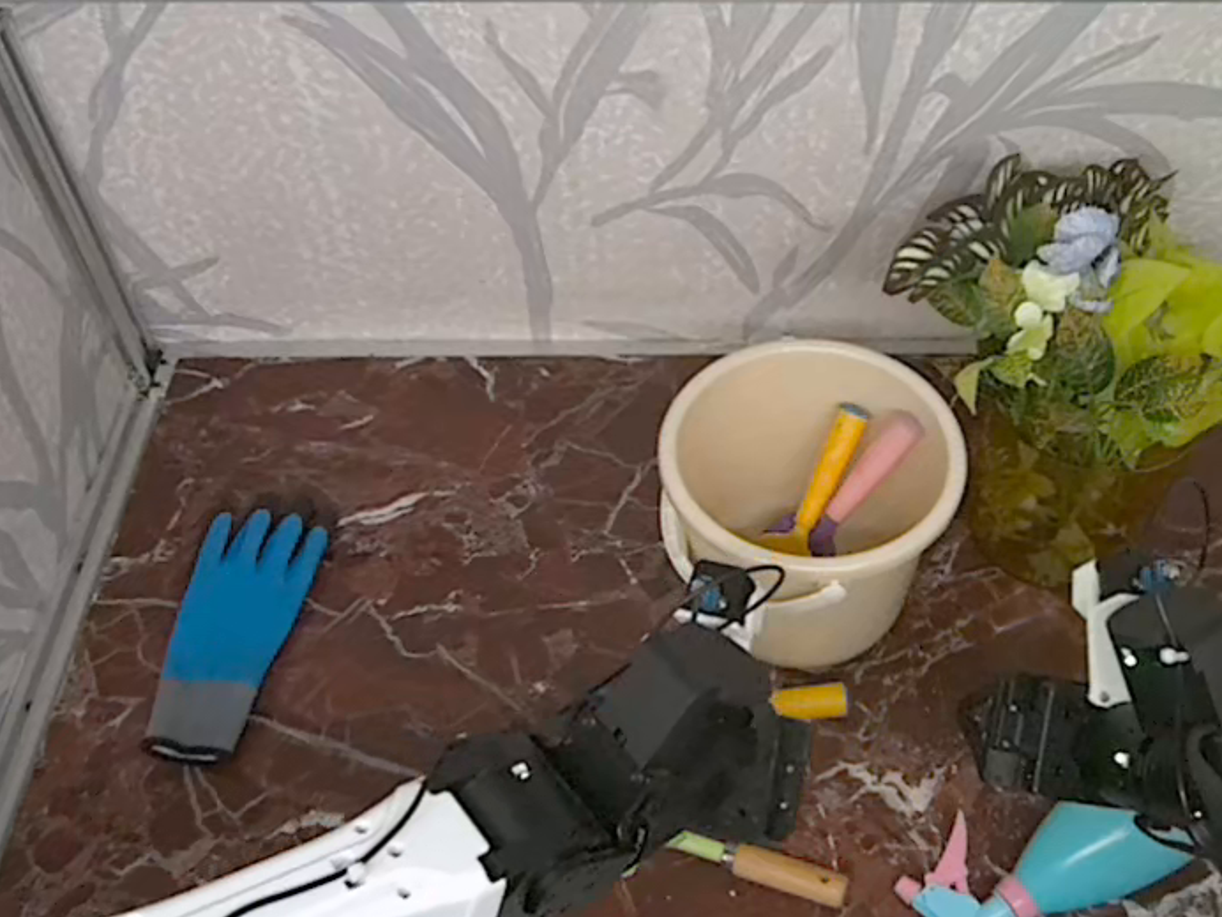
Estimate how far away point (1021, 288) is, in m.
0.94
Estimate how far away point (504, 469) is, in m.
1.15
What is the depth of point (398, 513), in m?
1.12
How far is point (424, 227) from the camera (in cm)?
117.1
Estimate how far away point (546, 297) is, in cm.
123.7
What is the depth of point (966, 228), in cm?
97.8
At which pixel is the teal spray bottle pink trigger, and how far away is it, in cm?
(1085, 852), 85.6 cm
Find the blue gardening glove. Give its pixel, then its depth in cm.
(241, 598), 104.5 cm
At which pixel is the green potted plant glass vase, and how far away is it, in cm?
(1102, 345), 93.8 cm
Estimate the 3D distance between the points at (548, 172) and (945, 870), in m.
0.65
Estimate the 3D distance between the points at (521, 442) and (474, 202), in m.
0.22
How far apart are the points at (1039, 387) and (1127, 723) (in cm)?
30.3
